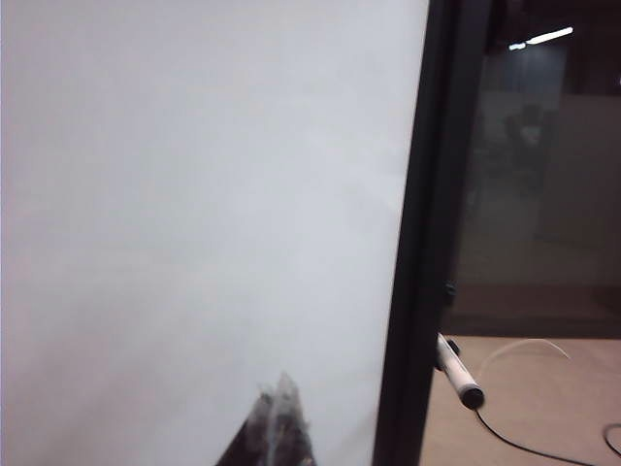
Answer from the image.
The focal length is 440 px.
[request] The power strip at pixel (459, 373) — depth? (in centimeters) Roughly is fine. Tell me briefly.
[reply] The power strip at pixel (459, 373) has a depth from the camera of 30 cm.
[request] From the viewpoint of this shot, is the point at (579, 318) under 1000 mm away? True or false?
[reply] False.
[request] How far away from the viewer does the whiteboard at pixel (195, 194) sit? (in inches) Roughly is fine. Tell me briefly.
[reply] The whiteboard at pixel (195, 194) is at a depth of 12 in.
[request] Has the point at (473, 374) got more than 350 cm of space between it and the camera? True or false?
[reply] False.
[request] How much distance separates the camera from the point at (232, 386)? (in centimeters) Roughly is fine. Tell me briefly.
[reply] From the viewpoint of this photo, the point at (232, 386) is 35 cm away.
